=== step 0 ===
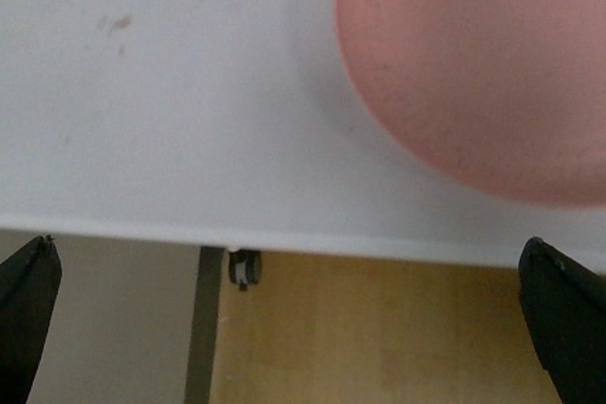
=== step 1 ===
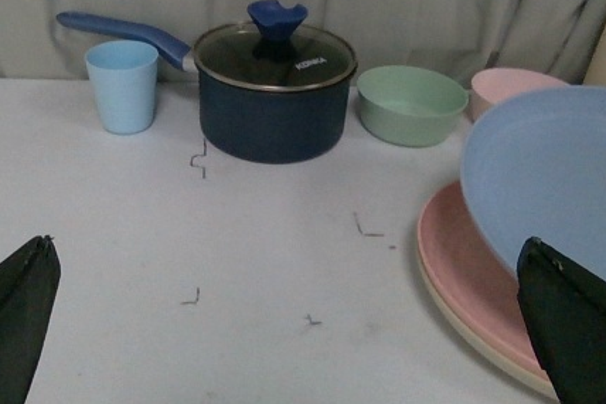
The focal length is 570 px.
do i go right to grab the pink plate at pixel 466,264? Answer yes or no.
yes
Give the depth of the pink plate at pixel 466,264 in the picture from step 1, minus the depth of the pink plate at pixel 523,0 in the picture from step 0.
12.0 centimeters
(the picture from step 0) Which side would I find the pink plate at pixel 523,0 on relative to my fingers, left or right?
right
